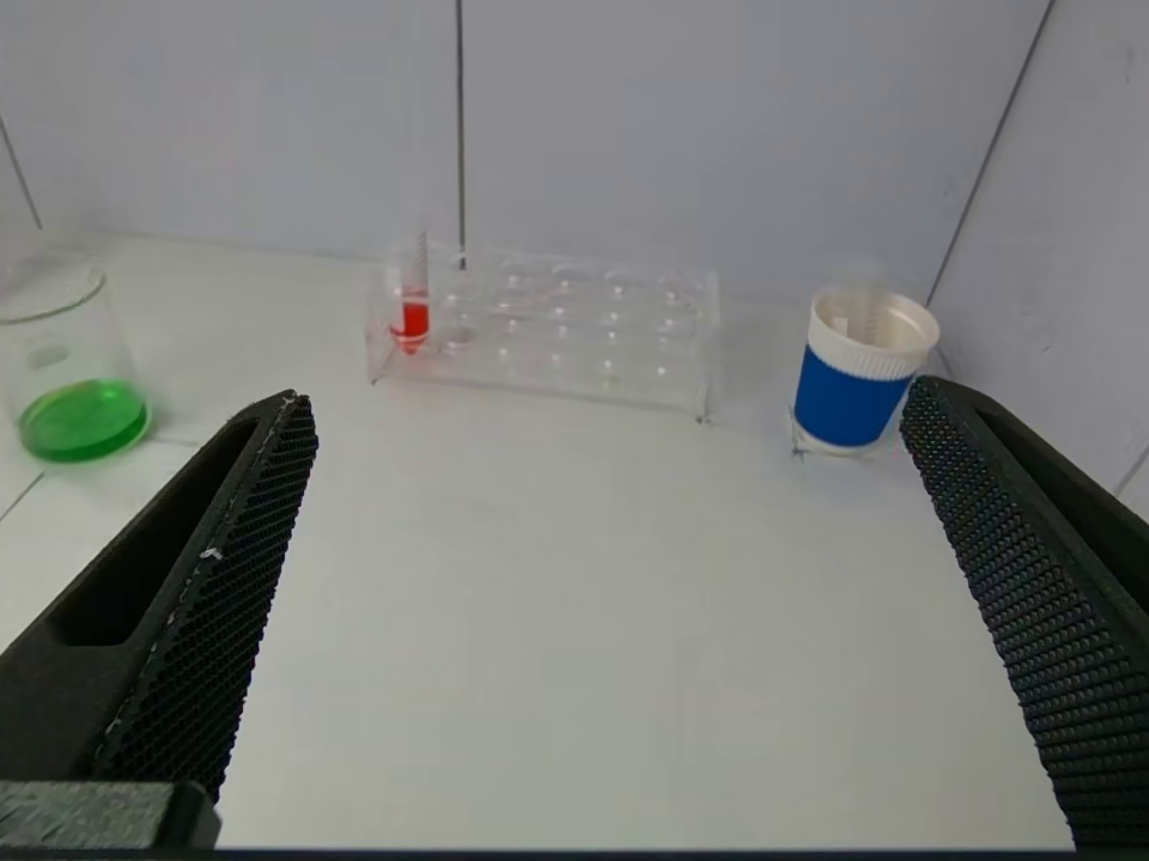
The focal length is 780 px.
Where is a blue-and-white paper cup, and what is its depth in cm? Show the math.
Location: (870, 344)
Opposite edges: (851, 453), (880, 290)
Span in pixels = sqrt((880 - 851)**2 + (453 - 290)**2) = 166 px
Physical span ~ 10.6 cm
Depth = focal length * physical span / span in pixels = 780 * 10.6 / 166 = 49.8 cm
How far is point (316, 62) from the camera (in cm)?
58.8
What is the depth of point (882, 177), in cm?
59.1
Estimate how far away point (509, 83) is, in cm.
58.1
